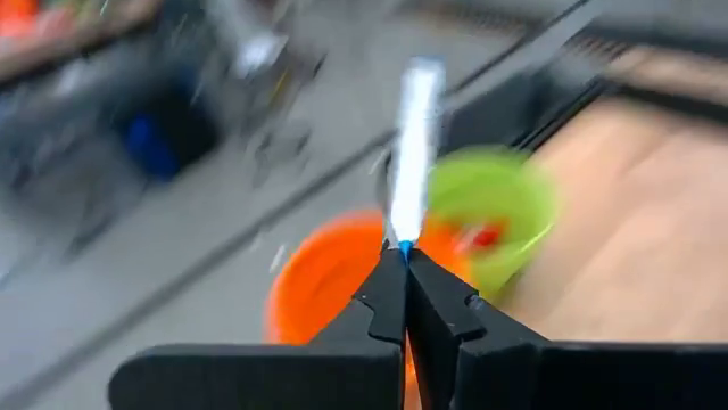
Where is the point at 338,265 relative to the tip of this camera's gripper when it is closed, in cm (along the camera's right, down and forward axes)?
(-4.0, 4.1, 27.8)

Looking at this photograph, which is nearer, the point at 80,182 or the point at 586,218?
the point at 586,218

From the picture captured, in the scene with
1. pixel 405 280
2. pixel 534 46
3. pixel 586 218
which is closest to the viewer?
pixel 405 280

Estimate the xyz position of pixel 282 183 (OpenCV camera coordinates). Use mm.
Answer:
(-467, -136, 2056)

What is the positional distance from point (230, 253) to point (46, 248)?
117.8 centimetres

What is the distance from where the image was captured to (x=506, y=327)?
0.205ft

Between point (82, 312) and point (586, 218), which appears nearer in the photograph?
point (586, 218)

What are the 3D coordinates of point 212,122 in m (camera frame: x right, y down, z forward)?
(-1.036, -0.576, 2.464)

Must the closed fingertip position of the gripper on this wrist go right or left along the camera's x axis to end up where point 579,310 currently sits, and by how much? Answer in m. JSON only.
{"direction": "right", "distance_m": 0.226}

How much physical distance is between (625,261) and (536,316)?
13.4 cm

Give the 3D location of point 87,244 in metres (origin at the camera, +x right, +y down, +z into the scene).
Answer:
(-1.529, 0.196, 1.994)

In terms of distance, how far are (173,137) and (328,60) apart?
148.8 centimetres

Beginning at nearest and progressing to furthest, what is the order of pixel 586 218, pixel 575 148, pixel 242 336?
pixel 586 218, pixel 575 148, pixel 242 336

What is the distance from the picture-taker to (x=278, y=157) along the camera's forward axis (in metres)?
2.247

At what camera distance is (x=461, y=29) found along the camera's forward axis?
3.052 m

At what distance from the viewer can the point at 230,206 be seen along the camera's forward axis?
2001 millimetres

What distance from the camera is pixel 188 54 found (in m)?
2.347

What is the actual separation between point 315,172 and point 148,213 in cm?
98.7

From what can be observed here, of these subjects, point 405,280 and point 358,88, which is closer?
point 405,280

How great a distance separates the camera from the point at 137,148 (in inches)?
82.79

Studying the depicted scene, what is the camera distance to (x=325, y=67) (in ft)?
9.936

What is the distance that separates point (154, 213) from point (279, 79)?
1530 millimetres

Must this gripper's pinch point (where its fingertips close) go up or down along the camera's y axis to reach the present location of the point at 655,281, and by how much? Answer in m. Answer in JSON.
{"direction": "down", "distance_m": 0.064}

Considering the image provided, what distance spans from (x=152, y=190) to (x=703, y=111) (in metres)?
2.482

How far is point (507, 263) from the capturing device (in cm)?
35.4

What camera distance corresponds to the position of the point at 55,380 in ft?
4.712

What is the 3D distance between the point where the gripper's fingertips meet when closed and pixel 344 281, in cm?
29.9
